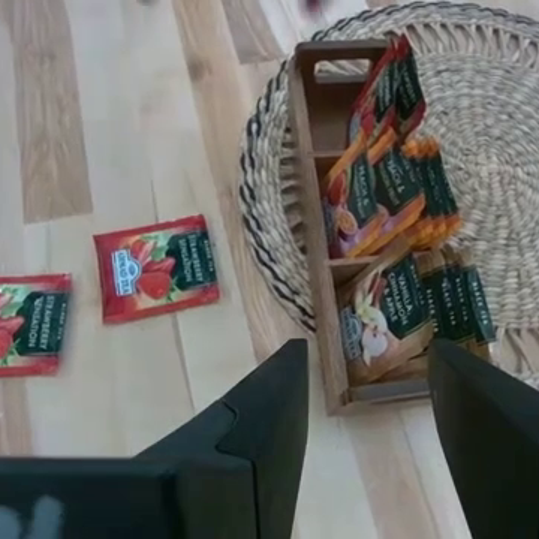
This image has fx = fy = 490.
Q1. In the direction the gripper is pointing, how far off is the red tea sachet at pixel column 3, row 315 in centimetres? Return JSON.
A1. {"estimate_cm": 18.1}

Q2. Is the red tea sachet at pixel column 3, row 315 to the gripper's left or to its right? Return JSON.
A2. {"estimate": "left"}

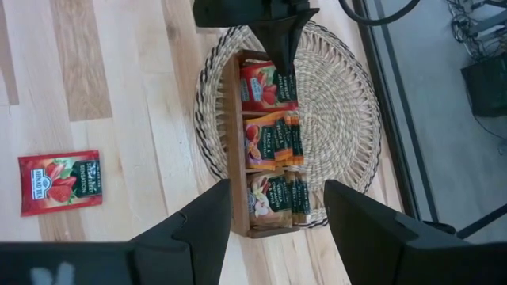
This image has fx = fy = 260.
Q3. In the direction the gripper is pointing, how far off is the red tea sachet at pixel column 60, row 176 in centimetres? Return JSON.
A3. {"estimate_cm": 16.1}

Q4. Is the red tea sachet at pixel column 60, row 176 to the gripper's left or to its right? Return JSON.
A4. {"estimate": "left"}

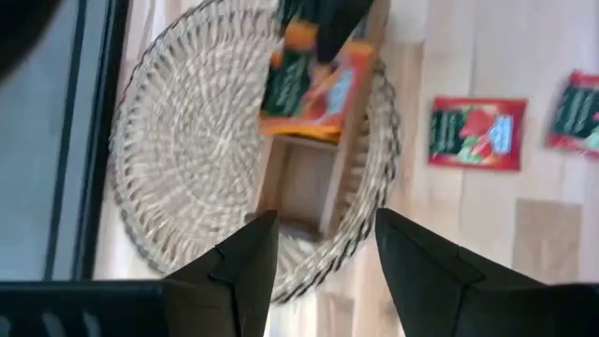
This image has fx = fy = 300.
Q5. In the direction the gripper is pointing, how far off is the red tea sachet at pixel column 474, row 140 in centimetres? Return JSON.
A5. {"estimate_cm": 17.0}

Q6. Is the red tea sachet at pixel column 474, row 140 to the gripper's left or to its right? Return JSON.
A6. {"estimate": "right"}

